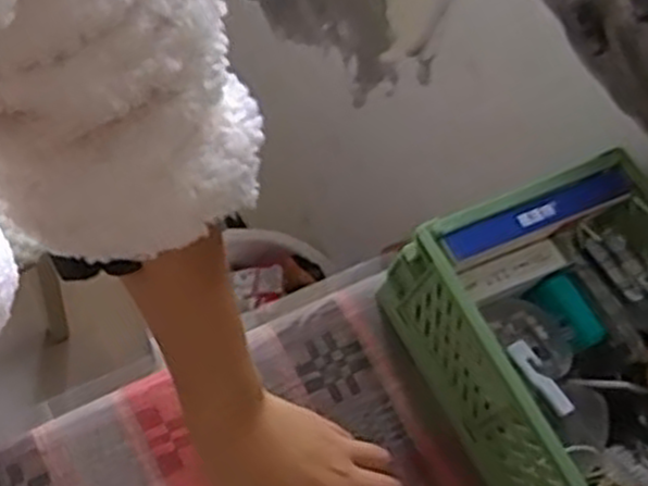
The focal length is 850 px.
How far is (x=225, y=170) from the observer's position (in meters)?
0.389

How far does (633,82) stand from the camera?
0.648 metres

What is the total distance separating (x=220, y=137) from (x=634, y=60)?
0.361m

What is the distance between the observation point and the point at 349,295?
2.158 feet

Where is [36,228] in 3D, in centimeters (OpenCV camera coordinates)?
(-13.7, -0.7, 38.5)

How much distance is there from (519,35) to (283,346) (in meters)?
0.318

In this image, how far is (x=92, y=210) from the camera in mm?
369

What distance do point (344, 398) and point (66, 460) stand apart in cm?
20.4

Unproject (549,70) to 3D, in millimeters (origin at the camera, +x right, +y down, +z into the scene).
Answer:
(167, -133, 727)

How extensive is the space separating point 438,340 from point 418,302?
30 millimetres

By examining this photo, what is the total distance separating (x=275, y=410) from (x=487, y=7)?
407 millimetres

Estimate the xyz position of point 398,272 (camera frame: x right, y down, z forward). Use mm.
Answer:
(49, 22, 635)

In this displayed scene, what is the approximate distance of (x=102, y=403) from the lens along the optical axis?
58.3 cm

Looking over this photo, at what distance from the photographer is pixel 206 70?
36.8 centimetres

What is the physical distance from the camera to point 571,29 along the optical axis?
2.230 feet

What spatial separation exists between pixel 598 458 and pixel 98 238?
0.368 meters

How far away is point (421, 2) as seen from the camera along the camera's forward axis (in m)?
0.803

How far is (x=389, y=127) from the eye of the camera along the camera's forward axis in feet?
3.093
